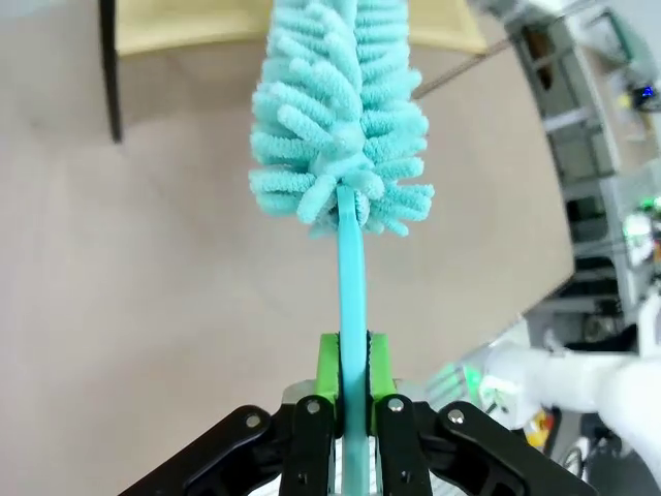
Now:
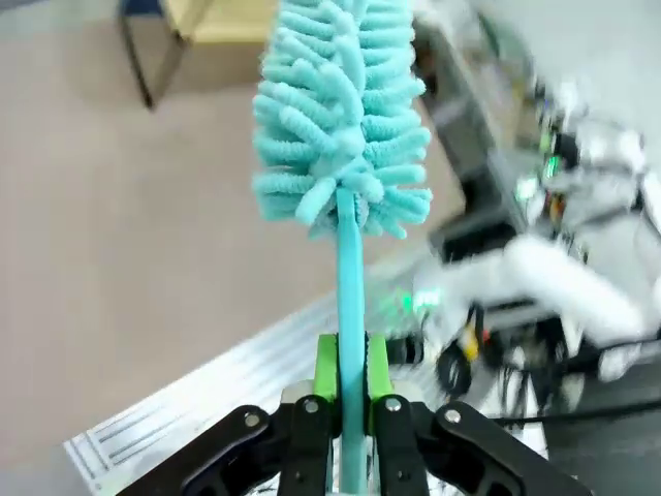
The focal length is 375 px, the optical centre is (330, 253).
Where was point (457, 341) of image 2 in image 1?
[522, 429]
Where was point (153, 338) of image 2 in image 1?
[106, 468]
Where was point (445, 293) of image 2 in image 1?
[522, 386]
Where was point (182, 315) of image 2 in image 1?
[143, 447]
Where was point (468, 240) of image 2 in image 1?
hidden
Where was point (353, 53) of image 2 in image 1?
moved
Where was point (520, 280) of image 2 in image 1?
[615, 416]
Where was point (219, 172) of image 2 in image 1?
[214, 244]
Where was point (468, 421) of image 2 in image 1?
on the gripper
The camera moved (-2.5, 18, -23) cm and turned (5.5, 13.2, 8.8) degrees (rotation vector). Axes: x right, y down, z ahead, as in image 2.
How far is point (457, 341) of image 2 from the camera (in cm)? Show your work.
Same point in image 1: (522, 429)
Lens distortion: too large to triangulate
Depth by eye ≈ 105.3 cm
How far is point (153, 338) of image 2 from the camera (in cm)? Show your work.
Same point in image 1: (106, 468)
Lens distortion: too large to triangulate
Depth by eye ≈ 44.7 cm
